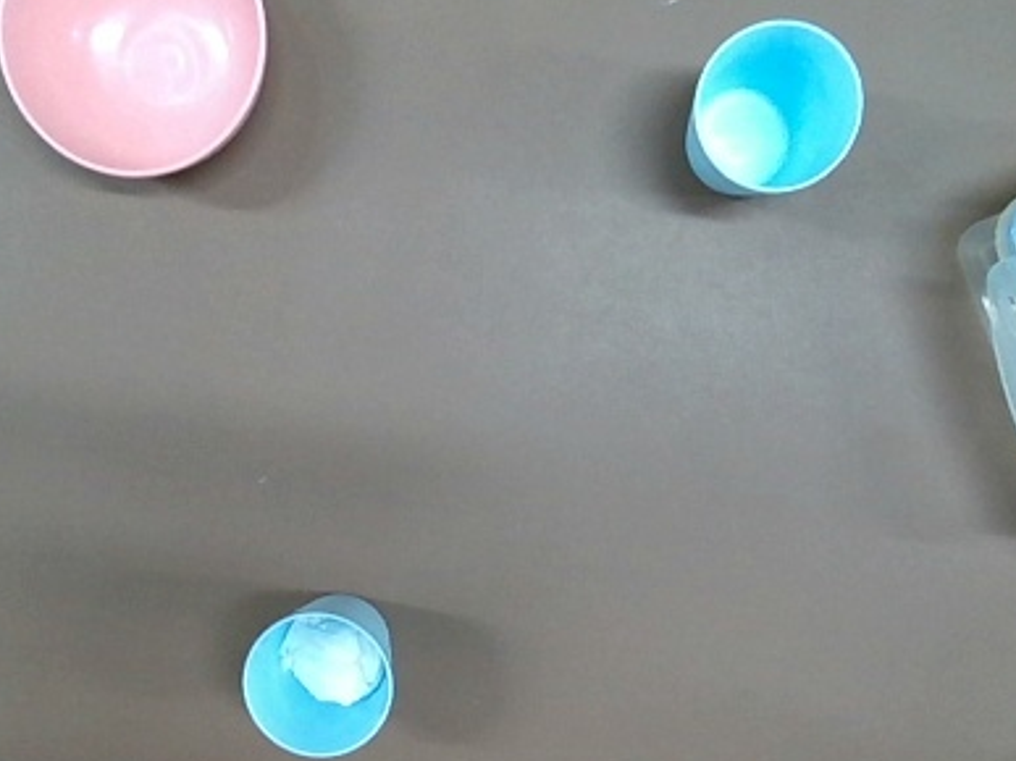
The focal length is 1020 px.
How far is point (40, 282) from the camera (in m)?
0.57
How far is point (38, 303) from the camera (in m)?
0.57
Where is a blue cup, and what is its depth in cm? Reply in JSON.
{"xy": [781, 90], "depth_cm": 51.7}
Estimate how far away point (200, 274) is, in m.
0.56
